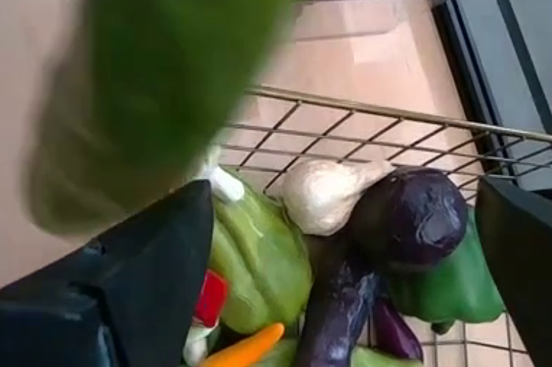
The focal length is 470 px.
Query: how wide would u say the eggplant near column 406, row 224 is
Measure in inches.
Result: 2.5
